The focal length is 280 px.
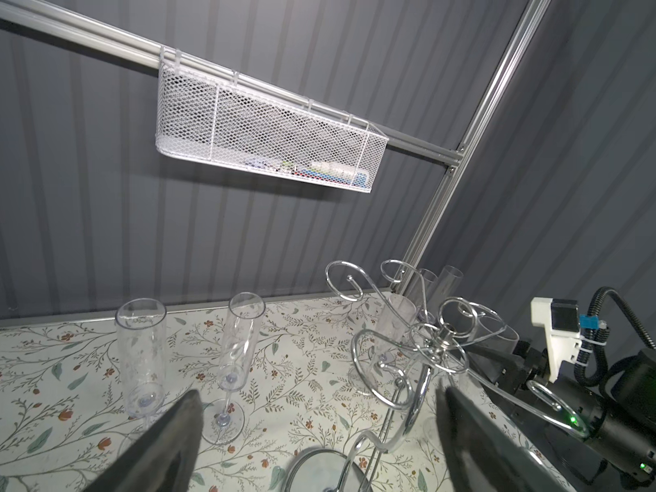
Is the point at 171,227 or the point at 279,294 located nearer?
the point at 171,227

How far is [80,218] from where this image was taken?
1.540 feet

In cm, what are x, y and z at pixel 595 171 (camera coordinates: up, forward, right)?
(14.7, 59.9, 56.5)

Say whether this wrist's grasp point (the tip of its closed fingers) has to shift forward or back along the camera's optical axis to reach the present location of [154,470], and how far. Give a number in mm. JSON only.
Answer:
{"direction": "back", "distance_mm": 28}

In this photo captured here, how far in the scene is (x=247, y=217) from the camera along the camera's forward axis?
0.62 meters

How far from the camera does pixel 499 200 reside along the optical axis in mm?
758

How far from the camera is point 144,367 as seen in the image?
0.30 metres

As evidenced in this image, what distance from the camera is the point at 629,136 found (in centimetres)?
55.9

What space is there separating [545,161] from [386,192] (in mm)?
374

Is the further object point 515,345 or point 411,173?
point 411,173

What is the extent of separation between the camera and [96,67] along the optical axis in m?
0.39

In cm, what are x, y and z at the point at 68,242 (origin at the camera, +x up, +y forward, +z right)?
(0.6, 47.9, -46.5)

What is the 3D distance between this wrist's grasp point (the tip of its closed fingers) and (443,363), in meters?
0.20

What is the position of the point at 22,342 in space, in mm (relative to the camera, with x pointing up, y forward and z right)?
(-152, 449, -516)

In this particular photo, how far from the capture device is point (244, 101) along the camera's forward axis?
0.39 m

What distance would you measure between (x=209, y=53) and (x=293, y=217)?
0.34m

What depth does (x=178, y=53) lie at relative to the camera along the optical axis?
399 millimetres

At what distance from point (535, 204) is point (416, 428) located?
0.56 m

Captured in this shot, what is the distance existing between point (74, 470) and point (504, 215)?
95.6 centimetres

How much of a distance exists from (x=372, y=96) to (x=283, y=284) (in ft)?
1.64

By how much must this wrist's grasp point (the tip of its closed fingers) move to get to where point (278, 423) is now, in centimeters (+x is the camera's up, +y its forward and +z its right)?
(-23.9, 38.5, -8.4)

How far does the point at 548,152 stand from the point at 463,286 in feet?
1.25

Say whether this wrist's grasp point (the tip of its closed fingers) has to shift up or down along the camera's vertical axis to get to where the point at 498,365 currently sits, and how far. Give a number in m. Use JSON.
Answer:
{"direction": "down", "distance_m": 0.103}

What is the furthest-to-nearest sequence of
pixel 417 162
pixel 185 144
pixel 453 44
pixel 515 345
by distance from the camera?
pixel 417 162
pixel 453 44
pixel 515 345
pixel 185 144

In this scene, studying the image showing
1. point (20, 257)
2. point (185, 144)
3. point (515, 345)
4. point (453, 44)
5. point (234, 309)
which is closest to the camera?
point (234, 309)

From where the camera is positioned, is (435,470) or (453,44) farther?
(453,44)

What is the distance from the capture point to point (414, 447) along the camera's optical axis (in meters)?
0.53
